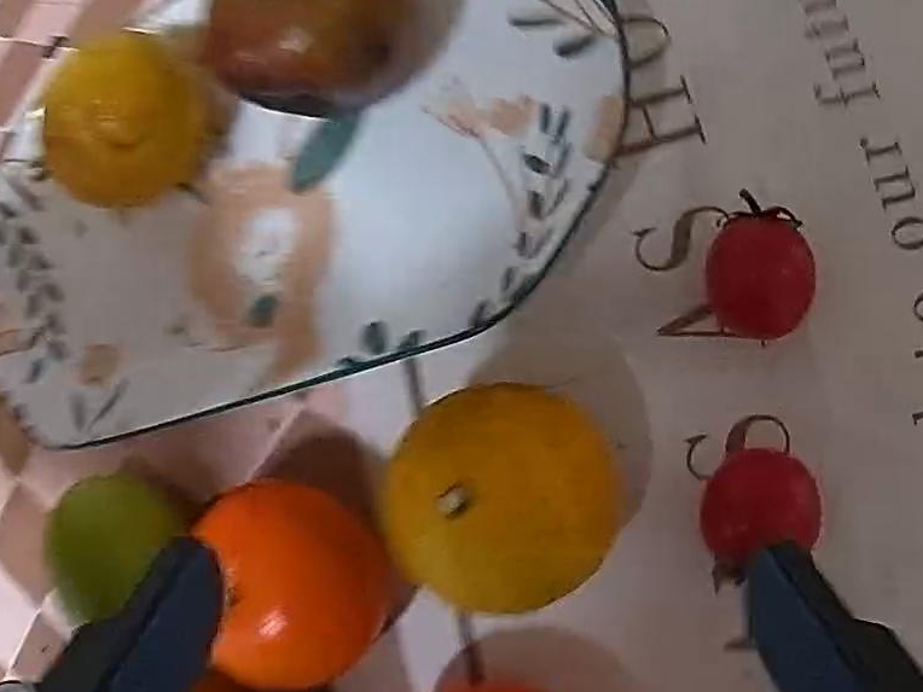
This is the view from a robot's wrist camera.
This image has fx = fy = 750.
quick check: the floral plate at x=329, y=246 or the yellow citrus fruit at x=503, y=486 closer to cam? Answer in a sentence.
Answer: Of the floral plate at x=329, y=246 and the yellow citrus fruit at x=503, y=486, nearest the camera position is the yellow citrus fruit.
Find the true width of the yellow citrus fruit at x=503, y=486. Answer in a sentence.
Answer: The yellow citrus fruit at x=503, y=486 has a width of 0.056 meters.
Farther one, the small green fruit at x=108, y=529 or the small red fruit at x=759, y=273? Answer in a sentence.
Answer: Ranking the small green fruit at x=108, y=529 and the small red fruit at x=759, y=273 by depth, the farther comes out as the small green fruit.
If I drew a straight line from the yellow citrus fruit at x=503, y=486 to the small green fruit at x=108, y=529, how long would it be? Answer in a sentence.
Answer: Taking depth into account, the yellow citrus fruit at x=503, y=486 and the small green fruit at x=108, y=529 are 0.136 meters apart.
